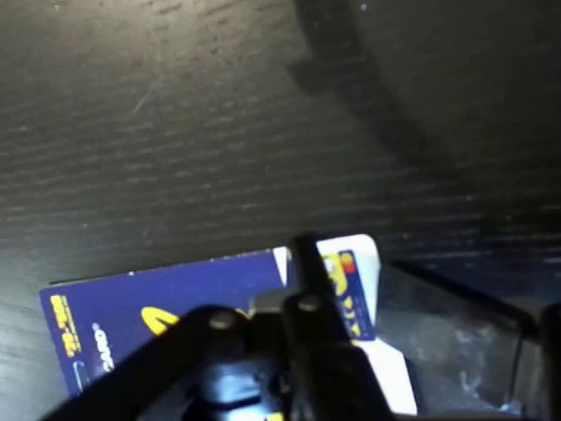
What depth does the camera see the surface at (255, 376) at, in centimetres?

Estimated at 11.9 centimetres.

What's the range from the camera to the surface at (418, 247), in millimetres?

It's about 159 millimetres away.

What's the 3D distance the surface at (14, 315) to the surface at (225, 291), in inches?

I get 4.2 inches.

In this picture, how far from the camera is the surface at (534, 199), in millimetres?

That's 144 millimetres.

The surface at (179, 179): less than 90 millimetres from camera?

no

